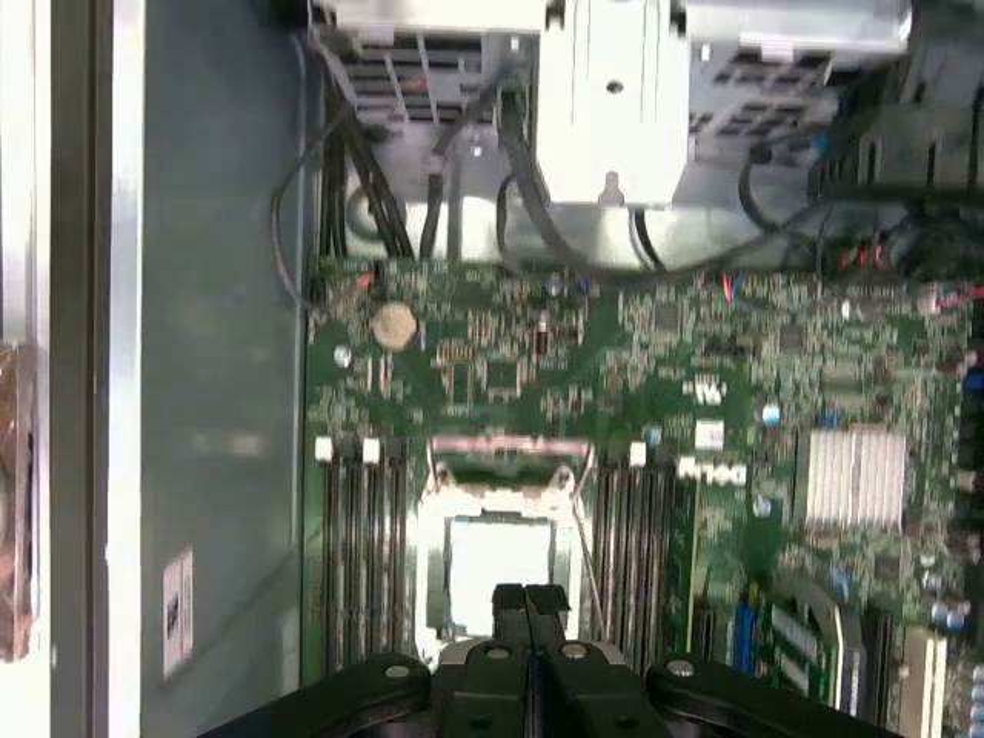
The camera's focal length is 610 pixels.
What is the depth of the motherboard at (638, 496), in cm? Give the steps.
True span ~ 31.1 cm
Opposite edges: (304, 484), (968, 509)
Apparent span = sqrt((968 - 304)**2 + (509 - 484)**2) = 664 px
Distance = focal length * true span / apparent span = 610 * 31.1 / 664 = 28.6 cm
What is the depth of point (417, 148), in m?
0.29
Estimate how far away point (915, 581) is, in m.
0.29
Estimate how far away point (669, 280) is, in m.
0.27
